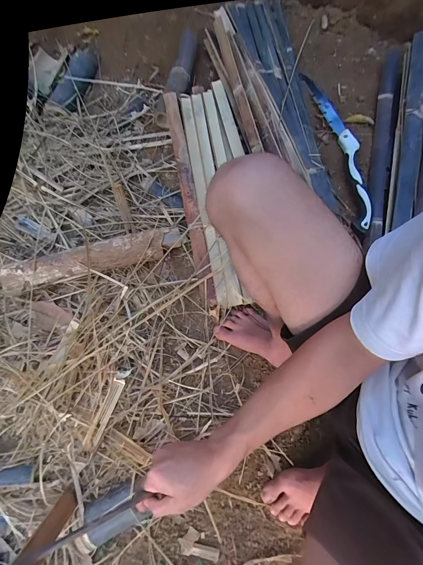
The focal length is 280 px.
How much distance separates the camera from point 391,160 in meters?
0.840

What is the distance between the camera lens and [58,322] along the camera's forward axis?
0.684 metres

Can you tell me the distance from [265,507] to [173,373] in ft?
1.036

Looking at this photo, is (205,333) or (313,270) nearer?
(313,270)

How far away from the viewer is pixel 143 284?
0.717 metres

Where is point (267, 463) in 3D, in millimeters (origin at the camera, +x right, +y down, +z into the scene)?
(118, 380, 599)

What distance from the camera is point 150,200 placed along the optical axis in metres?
0.798

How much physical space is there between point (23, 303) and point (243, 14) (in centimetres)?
120.8

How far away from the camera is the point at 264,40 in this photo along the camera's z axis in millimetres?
919

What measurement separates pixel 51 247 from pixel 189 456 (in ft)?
2.065

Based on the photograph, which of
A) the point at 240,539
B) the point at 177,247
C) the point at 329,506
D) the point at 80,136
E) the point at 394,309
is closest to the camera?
the point at 394,309

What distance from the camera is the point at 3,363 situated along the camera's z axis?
2.145 feet

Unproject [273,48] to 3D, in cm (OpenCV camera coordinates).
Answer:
(19.8, -74.9, 91.5)

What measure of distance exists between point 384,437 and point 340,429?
0.325 ft

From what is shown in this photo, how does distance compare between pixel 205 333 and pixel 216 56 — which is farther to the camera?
pixel 216 56

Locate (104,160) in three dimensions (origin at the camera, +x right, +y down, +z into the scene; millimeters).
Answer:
(-312, -355, 829)

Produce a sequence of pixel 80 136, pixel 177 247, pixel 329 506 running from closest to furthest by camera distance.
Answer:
pixel 329 506, pixel 177 247, pixel 80 136

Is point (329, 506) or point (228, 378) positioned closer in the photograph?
point (329, 506)

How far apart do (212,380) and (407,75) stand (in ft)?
3.625

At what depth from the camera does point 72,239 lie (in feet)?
2.501

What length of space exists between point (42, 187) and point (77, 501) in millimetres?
753

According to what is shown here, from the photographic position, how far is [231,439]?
1.255 ft

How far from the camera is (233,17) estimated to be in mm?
1008
